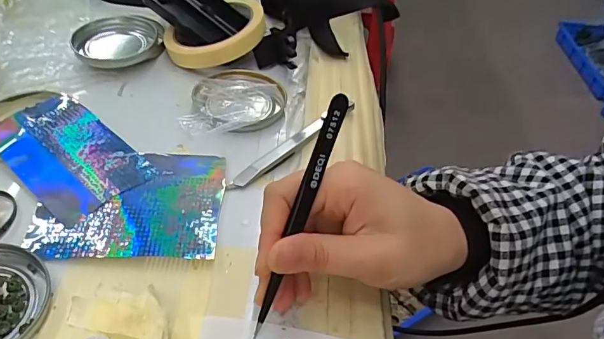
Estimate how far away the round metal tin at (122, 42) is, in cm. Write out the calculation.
Endpoints: (71, 48), (163, 35)
Real size ≈ 9.0 cm
Apparent size = √((163 − 71)² + (48 − 35)²) = 93 px
Focal length ≈ 450 px
Depth = focal length × real size / apparent size = 450 × 9.0 / 93 = 43.5 cm
